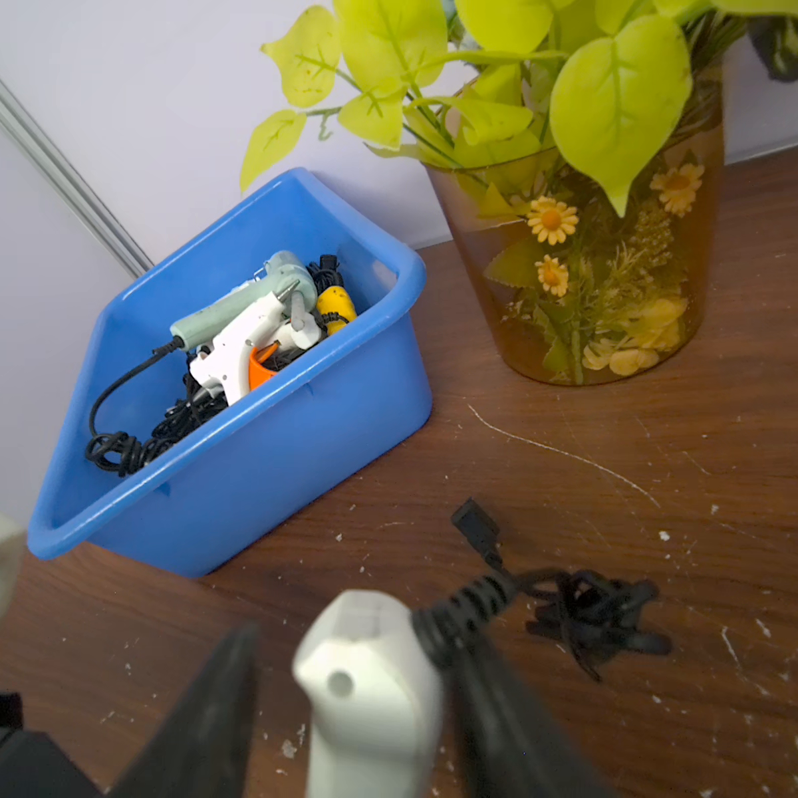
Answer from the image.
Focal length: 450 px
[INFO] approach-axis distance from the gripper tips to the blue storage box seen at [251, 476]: 20.3 centimeters
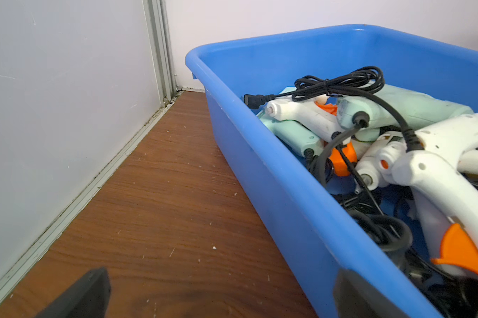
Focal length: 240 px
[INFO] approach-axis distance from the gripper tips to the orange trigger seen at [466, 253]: 4.3 centimeters
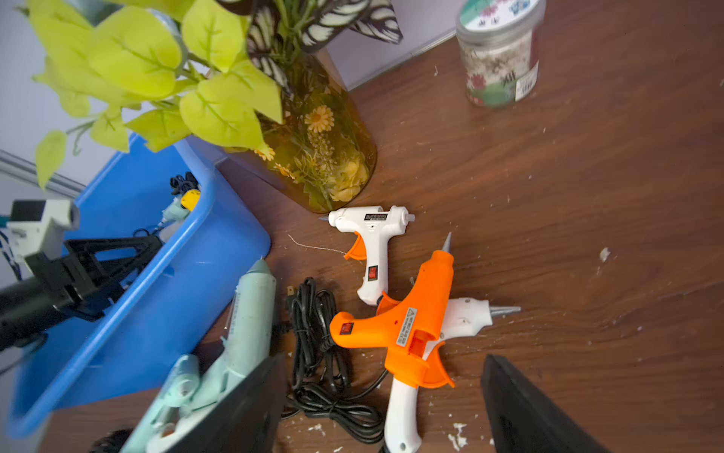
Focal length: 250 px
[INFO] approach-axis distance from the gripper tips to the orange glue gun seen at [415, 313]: 9.2 centimeters
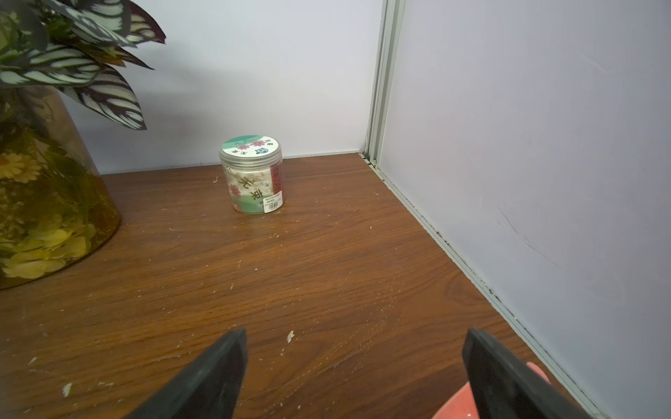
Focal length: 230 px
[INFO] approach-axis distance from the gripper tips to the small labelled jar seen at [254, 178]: 25.4 centimeters
